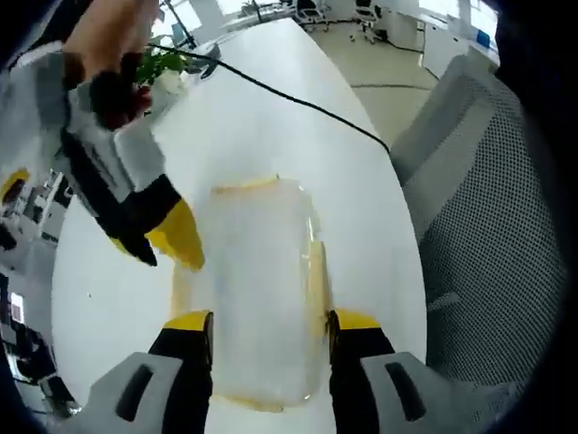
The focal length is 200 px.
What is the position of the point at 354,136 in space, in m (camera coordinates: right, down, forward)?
(0.093, -0.114, 0.253)

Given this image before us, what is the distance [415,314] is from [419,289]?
0.085 feet

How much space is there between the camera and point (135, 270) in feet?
0.814

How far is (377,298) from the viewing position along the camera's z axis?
0.167m

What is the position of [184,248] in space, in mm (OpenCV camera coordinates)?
(-59, 18, 101)

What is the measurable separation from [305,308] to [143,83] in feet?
2.135

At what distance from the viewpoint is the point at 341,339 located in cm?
7.5

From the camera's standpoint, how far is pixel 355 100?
28.8 centimetres

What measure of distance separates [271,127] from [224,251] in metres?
0.203

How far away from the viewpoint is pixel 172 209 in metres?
0.092

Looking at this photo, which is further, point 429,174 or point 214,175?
point 214,175

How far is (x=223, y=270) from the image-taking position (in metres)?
0.215

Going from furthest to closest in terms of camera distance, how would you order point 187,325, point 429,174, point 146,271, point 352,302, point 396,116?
point 396,116 > point 146,271 > point 429,174 > point 352,302 > point 187,325

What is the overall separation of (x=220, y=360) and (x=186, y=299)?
8.7 centimetres

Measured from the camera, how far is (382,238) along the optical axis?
0.624 feet

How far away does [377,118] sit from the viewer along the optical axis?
1.326 metres

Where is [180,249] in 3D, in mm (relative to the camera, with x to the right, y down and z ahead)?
(-61, 18, 99)

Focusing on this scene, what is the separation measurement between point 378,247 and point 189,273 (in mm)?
225

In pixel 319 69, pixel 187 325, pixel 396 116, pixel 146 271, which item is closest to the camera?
pixel 187 325

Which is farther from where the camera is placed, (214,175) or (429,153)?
(214,175)

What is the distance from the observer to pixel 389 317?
15.6 cm

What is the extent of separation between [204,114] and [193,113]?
0.052 m

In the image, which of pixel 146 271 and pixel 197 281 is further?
pixel 146 271
